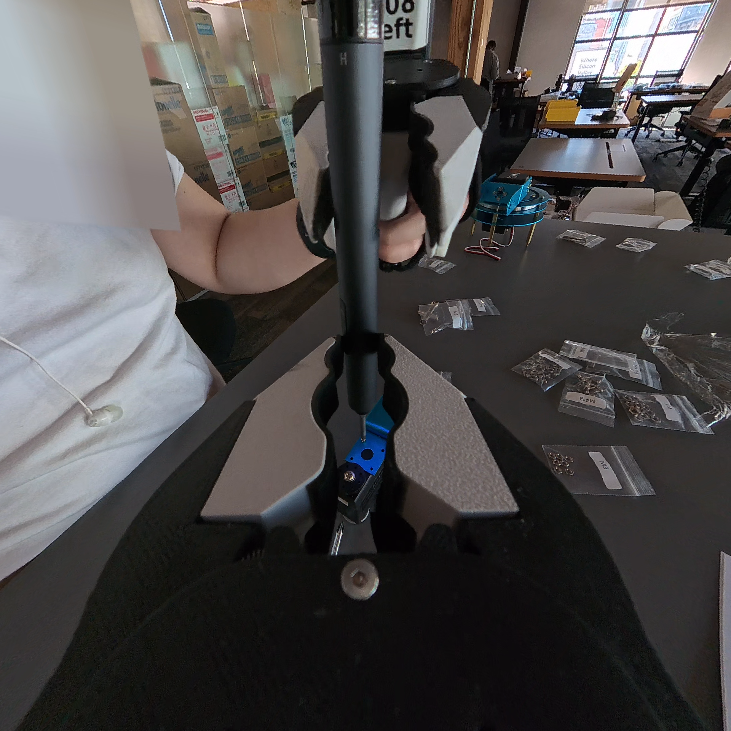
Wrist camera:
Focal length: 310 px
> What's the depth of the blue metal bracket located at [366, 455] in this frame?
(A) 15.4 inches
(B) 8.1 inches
(B)
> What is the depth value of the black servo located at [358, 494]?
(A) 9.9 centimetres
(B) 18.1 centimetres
(B)
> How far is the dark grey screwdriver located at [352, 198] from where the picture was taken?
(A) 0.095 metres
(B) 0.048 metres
(A)
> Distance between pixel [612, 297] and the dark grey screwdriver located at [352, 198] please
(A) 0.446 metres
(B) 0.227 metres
(A)
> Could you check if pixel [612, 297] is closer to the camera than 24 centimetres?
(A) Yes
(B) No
(B)
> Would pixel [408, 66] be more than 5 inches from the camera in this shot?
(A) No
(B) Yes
(B)
